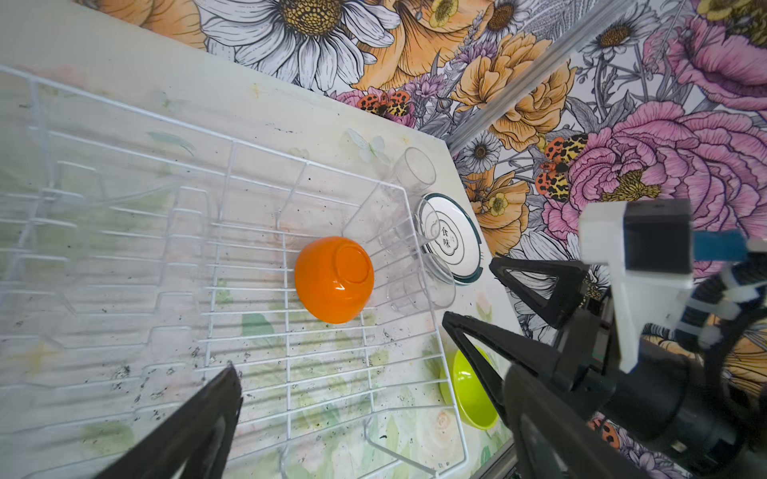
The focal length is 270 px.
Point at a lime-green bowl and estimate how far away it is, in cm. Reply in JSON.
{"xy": [472, 414], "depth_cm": 41.6}
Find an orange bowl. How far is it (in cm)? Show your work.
Location: (334, 266)
Edges: (295, 280), (374, 280)
Size in pixels = 374 - 295 = 79 px
True size ≈ 10.2 cm
Depth = focal length * true size / size in pixels = 270 * 10.2 / 79 = 34.9 cm
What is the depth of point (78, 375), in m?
0.233
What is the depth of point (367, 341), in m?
0.408
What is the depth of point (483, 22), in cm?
56.9
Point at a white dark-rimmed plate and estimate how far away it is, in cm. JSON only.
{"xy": [456, 243], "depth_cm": 59.7}
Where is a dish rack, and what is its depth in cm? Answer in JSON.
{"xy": [161, 218], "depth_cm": 31.8}
